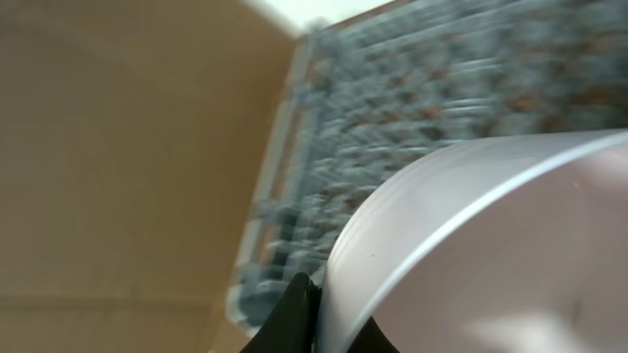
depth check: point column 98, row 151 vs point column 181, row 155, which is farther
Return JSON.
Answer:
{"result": "point column 181, row 155"}
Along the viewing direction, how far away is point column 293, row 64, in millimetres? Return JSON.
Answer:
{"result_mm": 521}
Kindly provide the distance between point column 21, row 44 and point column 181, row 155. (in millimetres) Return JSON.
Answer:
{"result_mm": 254}
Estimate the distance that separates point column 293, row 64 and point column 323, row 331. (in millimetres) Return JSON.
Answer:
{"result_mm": 501}
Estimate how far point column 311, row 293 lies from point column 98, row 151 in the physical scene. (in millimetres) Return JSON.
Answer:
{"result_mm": 532}
